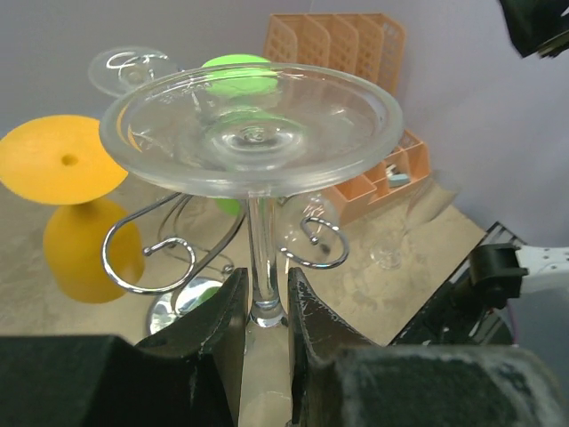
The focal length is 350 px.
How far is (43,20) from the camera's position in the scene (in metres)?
0.573

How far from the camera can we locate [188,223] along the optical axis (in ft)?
2.027

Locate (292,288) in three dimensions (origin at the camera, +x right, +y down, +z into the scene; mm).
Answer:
(1, 24, 116)

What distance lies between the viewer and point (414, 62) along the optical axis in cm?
82.0

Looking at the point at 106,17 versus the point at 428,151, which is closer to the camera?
the point at 106,17

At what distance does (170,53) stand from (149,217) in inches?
15.82

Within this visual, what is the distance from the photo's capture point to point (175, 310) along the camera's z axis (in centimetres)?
48.6

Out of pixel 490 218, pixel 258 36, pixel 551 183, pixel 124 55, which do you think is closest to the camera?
pixel 124 55

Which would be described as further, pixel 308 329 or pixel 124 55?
pixel 124 55

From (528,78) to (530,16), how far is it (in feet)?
1.411

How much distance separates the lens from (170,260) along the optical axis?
56.2 cm

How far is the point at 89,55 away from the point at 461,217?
2.860ft

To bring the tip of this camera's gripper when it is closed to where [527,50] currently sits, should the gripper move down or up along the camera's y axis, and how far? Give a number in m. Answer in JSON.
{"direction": "up", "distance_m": 0.191}

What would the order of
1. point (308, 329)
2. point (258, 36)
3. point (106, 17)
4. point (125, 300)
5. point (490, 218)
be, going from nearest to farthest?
point (308, 329) → point (125, 300) → point (106, 17) → point (490, 218) → point (258, 36)

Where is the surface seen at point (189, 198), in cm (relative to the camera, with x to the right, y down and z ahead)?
(-18.6, -3.3, 64.9)

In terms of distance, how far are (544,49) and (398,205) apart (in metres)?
0.481

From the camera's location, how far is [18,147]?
212 mm

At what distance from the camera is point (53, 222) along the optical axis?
272mm

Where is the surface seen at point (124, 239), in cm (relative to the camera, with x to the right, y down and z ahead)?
(-14.5, 2.0, 30.2)

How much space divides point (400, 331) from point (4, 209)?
0.678m

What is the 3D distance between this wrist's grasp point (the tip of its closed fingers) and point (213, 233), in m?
0.485

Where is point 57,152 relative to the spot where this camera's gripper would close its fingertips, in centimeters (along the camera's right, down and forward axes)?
(-14.1, -6.6, 7.1)

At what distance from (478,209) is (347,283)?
452 mm

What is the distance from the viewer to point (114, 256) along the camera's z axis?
0.295m

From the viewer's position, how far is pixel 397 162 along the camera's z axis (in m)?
0.791

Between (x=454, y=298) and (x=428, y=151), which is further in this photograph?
(x=428, y=151)

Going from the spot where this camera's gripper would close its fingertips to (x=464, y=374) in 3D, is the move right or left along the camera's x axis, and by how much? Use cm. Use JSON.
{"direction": "right", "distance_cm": 2.4}
